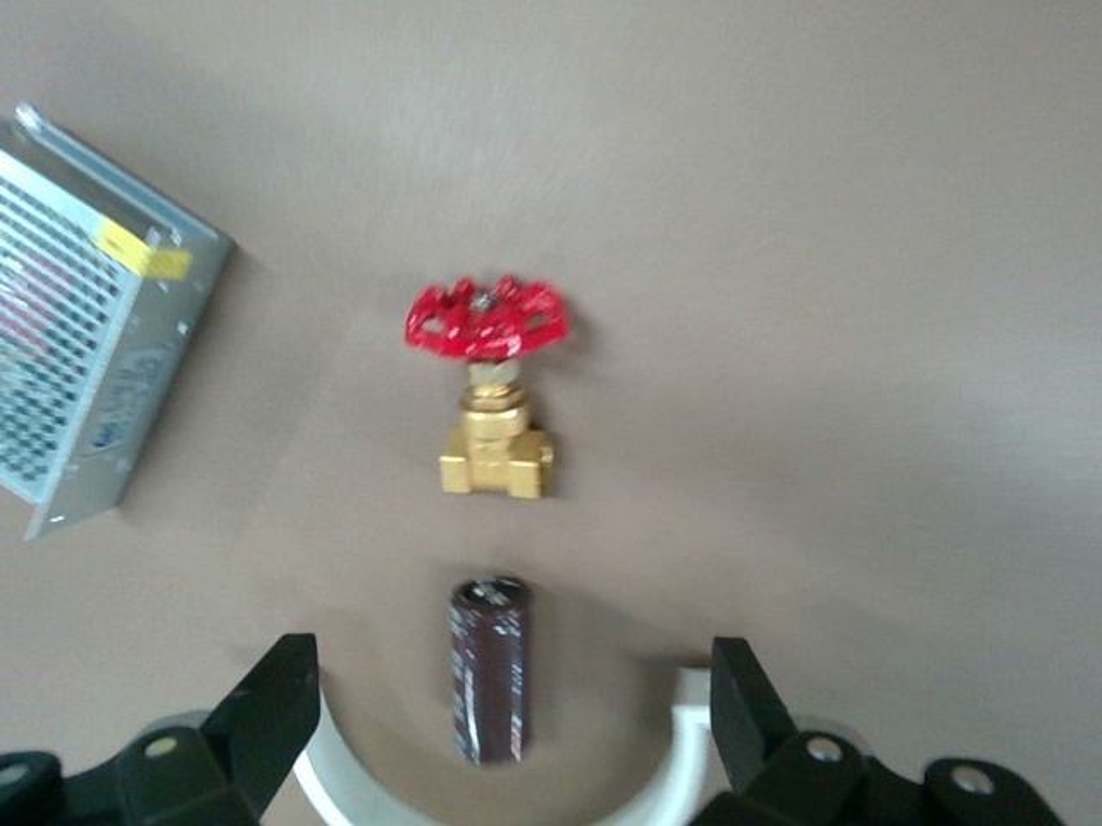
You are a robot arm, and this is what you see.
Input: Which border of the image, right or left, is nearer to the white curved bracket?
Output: Left.
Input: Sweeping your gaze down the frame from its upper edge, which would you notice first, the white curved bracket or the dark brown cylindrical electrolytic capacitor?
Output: The dark brown cylindrical electrolytic capacitor.
